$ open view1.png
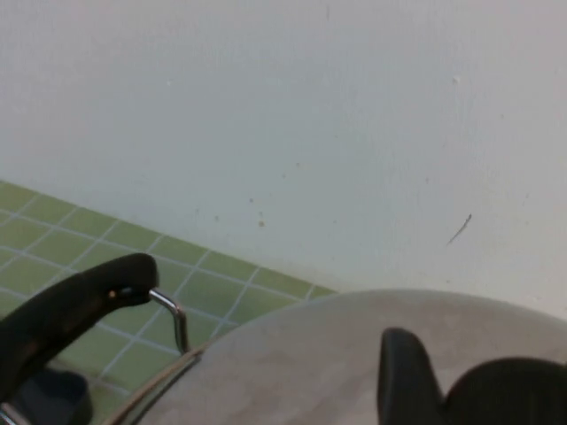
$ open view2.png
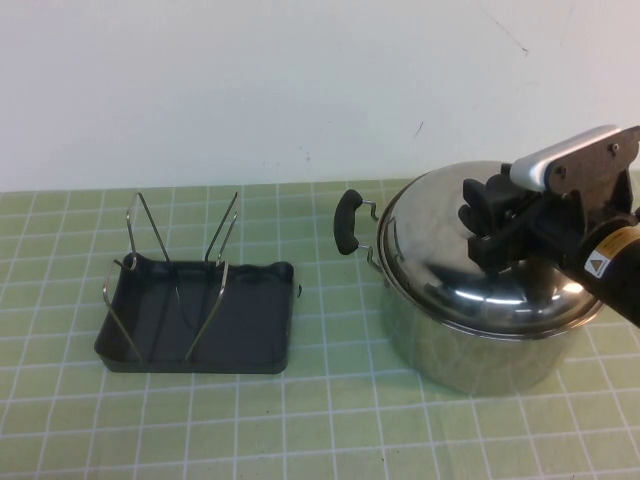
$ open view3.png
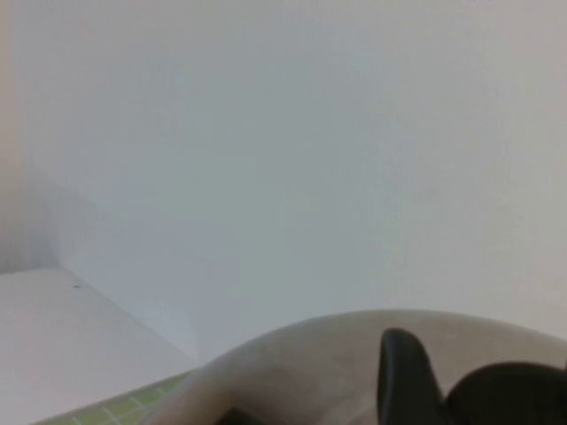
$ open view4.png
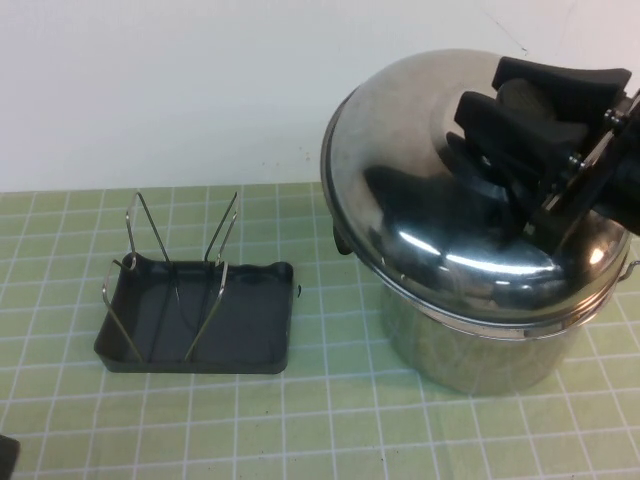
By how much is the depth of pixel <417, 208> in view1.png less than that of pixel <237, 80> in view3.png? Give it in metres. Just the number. 0.268
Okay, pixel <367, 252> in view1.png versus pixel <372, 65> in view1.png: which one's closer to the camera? pixel <372, 65> in view1.png
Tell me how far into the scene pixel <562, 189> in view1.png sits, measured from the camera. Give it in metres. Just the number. 0.315
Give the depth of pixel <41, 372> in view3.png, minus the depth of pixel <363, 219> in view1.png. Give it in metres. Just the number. 0.443
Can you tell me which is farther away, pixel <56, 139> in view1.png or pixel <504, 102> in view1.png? pixel <56, 139> in view1.png
